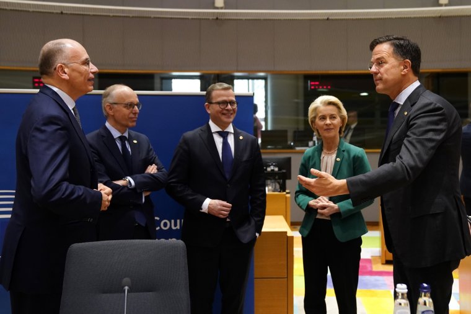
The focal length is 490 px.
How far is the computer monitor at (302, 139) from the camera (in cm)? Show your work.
Endpoints: (292, 138), (313, 138)
Actual span: about 35.4 cm
Span in the image = 313 - 292 = 21 px
Distance = focal length * actual span / span in the image = 490 * 35.4 / 21 = 826.0 cm
